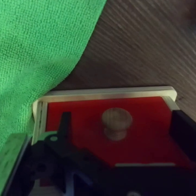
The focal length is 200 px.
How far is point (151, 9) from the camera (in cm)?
16.2
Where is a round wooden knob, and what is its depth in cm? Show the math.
Position in the image: (116, 119)
Endpoints: (114, 107), (121, 140)
Size in the image = √((121 − 114)² + (140 − 107)²) = 34 px
True size ≈ 2.7 cm
Depth = focal length × true size / size in the image = 200 × 2.7 / 34 = 15.9 cm
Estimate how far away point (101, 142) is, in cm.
15.9
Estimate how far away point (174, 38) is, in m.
0.179
